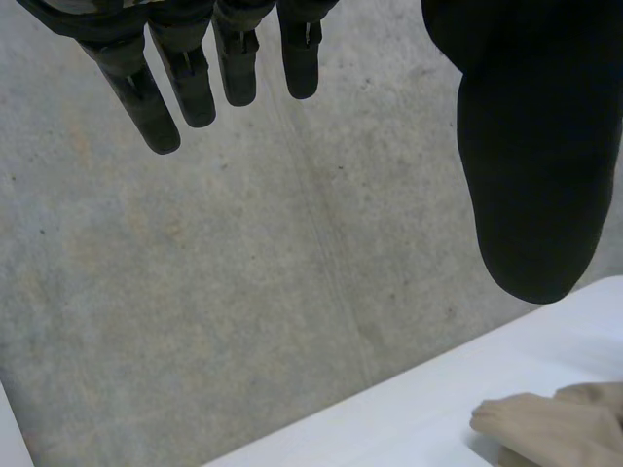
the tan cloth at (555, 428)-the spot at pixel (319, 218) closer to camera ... The tan cloth at (555, 428)
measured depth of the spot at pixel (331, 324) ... 73.0cm
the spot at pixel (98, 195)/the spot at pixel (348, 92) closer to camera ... The spot at pixel (98, 195)
